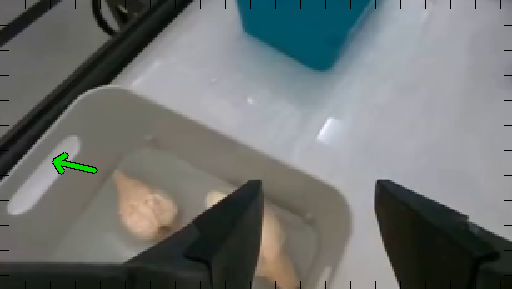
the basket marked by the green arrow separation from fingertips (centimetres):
18.9
